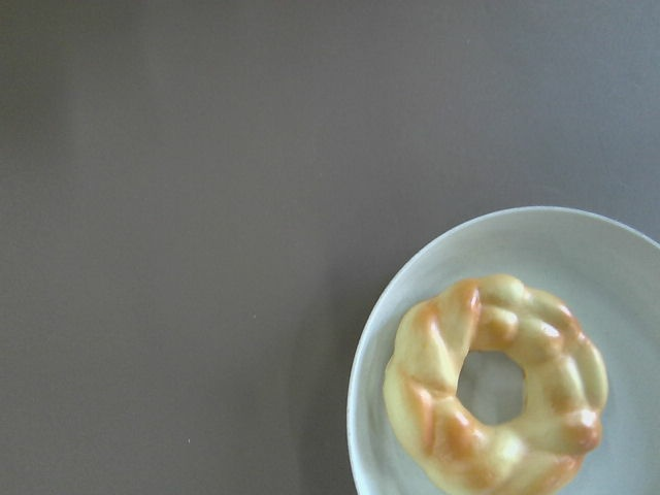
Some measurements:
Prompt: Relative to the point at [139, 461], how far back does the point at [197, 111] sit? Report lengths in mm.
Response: Around 37 mm

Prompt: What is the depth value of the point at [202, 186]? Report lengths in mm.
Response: Around 250 mm

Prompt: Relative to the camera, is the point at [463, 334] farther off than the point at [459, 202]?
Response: Nope

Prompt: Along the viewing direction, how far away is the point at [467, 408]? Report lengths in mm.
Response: Around 243 mm

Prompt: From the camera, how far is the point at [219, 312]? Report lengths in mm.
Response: Around 238 mm

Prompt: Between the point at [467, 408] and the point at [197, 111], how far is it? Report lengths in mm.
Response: Around 210 mm

